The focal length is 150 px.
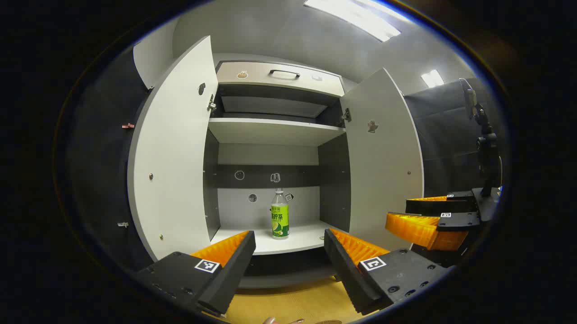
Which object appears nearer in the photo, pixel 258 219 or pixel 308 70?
pixel 308 70

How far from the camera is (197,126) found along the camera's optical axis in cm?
28.7

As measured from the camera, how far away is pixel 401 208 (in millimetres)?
255

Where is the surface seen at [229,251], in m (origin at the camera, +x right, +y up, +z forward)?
(-0.053, -0.092, 0.101)

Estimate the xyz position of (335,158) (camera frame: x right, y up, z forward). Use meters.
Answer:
(0.199, 0.025, 0.583)

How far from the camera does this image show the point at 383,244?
280mm

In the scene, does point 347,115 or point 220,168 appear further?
point 220,168

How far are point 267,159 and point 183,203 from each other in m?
0.463

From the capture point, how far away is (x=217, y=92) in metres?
0.414

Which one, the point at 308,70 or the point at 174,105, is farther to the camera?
the point at 308,70

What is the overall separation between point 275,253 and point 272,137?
1.582 ft

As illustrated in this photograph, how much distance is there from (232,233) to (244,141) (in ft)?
1.469

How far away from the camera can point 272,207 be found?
1.562ft

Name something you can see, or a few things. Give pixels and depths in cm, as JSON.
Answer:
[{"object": "cabinet", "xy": [271, 131], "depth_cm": 51.3}, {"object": "bottle", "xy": [279, 215], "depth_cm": 46.4}]

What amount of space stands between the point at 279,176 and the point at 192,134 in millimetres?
452

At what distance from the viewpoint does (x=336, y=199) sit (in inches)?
22.00

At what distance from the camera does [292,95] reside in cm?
50.9

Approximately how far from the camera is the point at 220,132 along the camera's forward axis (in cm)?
49.1
